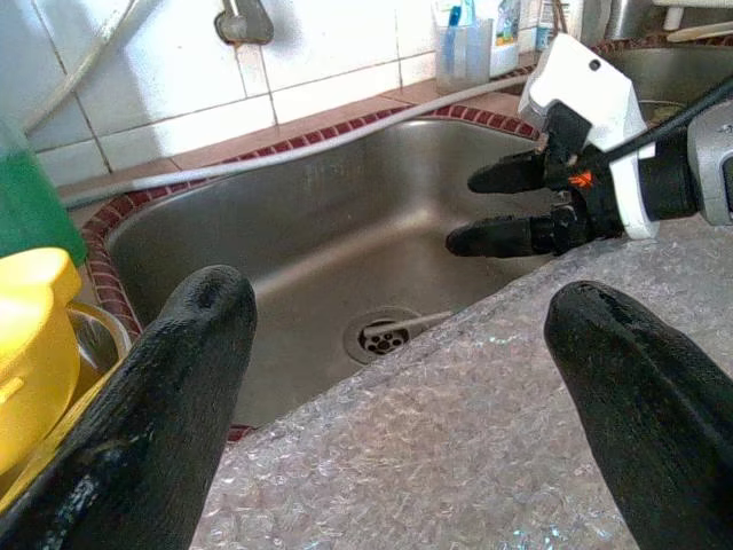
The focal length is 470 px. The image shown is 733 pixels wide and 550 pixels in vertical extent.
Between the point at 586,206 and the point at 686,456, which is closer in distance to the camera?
the point at 686,456

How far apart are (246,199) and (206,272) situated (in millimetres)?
398

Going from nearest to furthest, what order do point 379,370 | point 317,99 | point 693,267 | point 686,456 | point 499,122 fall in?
point 686,456
point 379,370
point 693,267
point 499,122
point 317,99

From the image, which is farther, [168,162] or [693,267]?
[168,162]

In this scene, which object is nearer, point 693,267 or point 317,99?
point 693,267

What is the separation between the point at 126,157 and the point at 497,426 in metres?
0.460

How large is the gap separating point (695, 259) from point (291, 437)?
209 mm

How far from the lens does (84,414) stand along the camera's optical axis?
6.1cm

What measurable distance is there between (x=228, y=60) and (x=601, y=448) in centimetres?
52.4

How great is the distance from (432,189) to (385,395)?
432 millimetres

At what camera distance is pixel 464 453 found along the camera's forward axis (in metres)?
0.158

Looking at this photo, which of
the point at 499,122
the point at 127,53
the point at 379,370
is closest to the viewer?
the point at 379,370

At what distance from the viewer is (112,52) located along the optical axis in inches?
16.90

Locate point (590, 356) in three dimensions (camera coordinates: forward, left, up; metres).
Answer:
(0.085, -0.040, -0.015)

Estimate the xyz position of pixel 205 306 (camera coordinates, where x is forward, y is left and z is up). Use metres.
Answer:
(0.083, 0.030, -0.006)

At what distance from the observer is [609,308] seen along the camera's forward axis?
0.282 ft

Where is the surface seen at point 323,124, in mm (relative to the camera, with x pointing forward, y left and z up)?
(543, 56, 176)

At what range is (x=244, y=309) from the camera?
3.69 inches

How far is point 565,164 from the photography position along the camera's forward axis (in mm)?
224

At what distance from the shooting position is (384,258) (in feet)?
1.872

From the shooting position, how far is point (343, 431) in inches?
6.72

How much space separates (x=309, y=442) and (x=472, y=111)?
1.492 feet

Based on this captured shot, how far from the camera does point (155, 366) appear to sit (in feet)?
0.220
